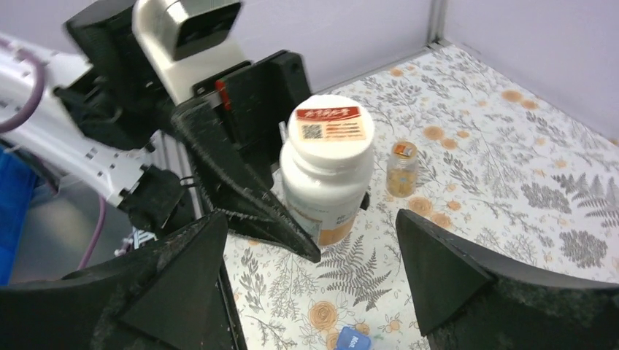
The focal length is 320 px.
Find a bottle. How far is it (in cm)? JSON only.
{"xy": [328, 149], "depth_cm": 13.7}
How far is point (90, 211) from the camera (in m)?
0.64
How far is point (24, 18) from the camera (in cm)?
52.7
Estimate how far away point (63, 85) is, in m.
0.28
